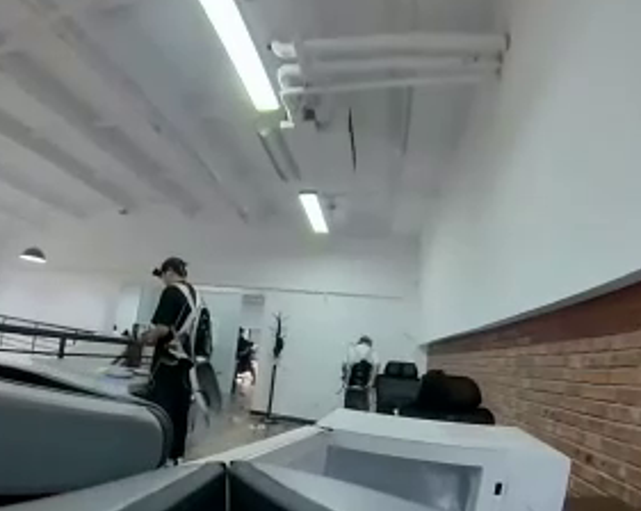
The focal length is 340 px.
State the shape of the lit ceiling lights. Long and rectangular
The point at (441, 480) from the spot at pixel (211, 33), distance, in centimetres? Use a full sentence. Measured in 3D, the distance from the point at (441, 480) to the spot at pixel (211, 33) is 304 cm.
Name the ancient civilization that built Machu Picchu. The Inca
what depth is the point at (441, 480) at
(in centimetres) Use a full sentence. The point at (441, 480) appears at a camera distance of 76 cm.
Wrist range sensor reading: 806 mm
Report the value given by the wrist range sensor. The wrist range sensor reads 806 mm.
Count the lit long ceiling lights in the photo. There are two lit long ceiling lights.
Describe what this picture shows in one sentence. A tilted view of a white room with a brick-clad lower wall on the right, where people wearing dark and white gear stand beyond a white box-like object and some grey surfaces in the foreground.
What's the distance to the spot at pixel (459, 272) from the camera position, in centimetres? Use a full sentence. Looking through the camera, the spot at pixel (459, 272) is about 310 cm away.
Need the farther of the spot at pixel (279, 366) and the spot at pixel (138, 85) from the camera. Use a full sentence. Comparing the spot at pixel (279, 366) with the spot at pixel (138, 85), the object at greater depth is the spot at pixel (279, 366).
